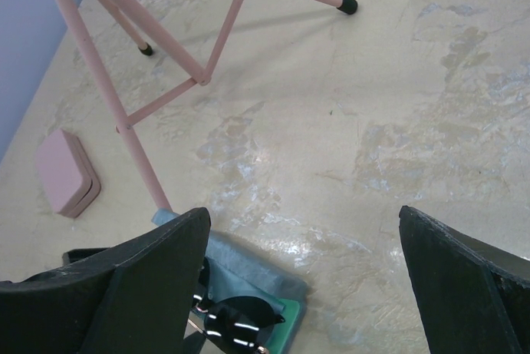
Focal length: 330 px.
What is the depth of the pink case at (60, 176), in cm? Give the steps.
Actual size: about 7.8 cm
Edge pixels: (43, 185), (89, 162)
Size in pixels = sqrt((89 - 43)^2 + (185 - 162)^2) = 51 px
Distance from the camera = focal length * actual size / size in pixels = 330 * 7.8 / 51 = 50.5 cm
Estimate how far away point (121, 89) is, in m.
0.579
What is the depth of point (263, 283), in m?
0.264
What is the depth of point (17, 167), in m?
0.614
